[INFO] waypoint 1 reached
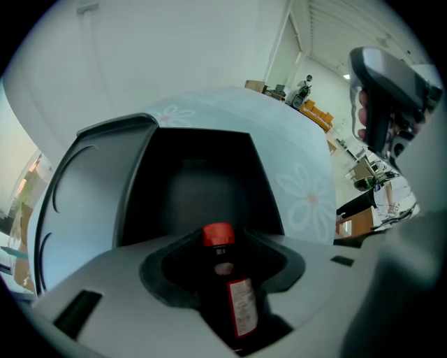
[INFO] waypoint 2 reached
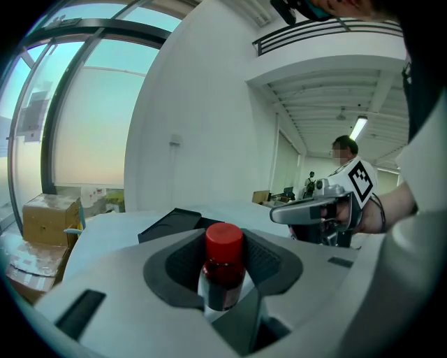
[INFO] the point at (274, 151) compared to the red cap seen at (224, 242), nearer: red cap seen at (224, 242)
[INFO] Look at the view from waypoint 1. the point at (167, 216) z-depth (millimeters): 114
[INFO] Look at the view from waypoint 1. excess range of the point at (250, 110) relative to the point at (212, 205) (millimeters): 178
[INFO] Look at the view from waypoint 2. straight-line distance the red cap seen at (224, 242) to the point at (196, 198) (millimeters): 1015
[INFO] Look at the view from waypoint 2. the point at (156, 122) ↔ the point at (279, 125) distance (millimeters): 2388
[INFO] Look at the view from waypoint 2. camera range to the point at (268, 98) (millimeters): 1669
